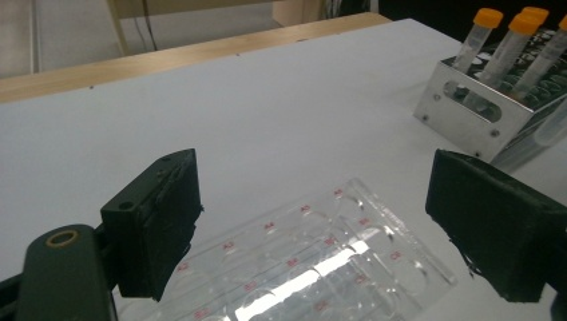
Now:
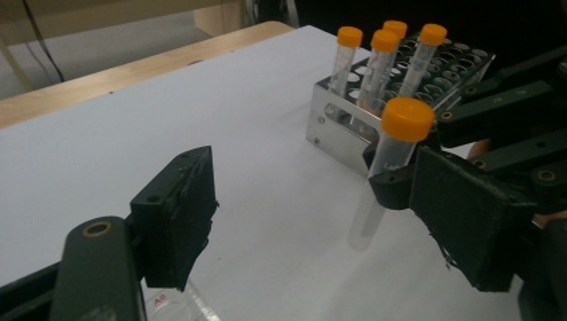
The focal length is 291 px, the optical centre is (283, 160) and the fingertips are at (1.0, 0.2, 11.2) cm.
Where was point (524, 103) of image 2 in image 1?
out of view
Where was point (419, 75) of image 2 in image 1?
[548, 64]
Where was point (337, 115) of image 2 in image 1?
[454, 94]
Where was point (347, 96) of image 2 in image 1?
[472, 76]
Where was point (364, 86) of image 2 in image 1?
[488, 68]
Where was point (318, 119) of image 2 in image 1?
[433, 96]
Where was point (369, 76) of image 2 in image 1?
[498, 59]
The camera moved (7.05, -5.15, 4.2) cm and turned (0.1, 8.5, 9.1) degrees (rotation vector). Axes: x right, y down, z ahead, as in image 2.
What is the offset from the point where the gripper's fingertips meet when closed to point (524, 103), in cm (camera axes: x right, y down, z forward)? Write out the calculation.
Same point in image 1: out of view, so can't triangulate
Estimated depth ≈ 14.5 cm
Right of the camera ≈ 12.2 cm
Down from the camera ≈ -2.9 cm
Offset = (right, down, depth) − fingertips = (12.2, -2.9, 14.5) − (1.0, 0.2, 11.2) = (11.2, -3.1, 3.3) cm
Between the fingers? no
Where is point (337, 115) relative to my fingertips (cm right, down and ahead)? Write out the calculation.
Same point in image 1: (454, 94)
Lens distortion: small
With the camera's turn undone = (454, 94) rotated by (-0.1, -8.5, -9.1) degrees = (389, 78)
Disparity in x = 389 − 337 = 52 px
Pixels from centre = 389 − 283 = 106 px
Depth = (focal length × move right − pixels from centre × move ahead) ÷ disparity = (291 × 7.05 − 106 × 4.2) ÷ 52 = (2051.55 − 445.2) ÷ 52 = 1606.35 ÷ 52 = 30.9 cm
Right of the camera = (x − centre x) × depth ÷ focal length = (337 − 283) × 30.9 ÷ 291 = 5.7 cm
Down from the camera = (y − centre y) × depth ÷ focal length = (115 − 160) × 30.9 ÷ 291 = -4.8 cm
Offset = (right, down, depth) − fingertips = (5.7, -4.8, 30.9) − (1.0, 0.2, 11.2) = (4.7, -5.0, 19.7) cm
Between the fingers? no
